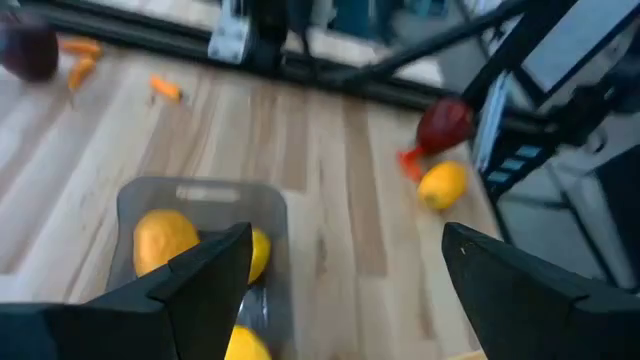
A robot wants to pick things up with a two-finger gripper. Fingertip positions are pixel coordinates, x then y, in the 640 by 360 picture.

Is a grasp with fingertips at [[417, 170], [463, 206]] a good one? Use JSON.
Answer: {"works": true}

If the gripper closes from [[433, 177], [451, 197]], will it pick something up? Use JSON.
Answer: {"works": false, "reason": "too_narrow"}

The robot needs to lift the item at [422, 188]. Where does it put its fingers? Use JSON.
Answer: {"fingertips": [[420, 170], [460, 206]]}

